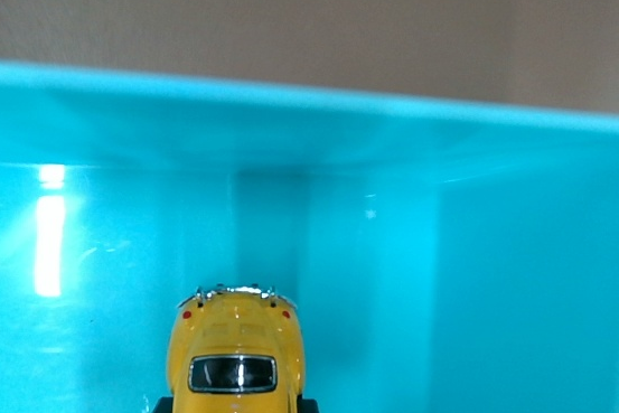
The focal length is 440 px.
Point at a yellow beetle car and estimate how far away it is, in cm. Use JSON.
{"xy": [236, 363], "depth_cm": 12.6}
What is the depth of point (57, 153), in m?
0.152
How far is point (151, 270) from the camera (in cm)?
18.6
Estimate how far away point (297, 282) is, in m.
0.203
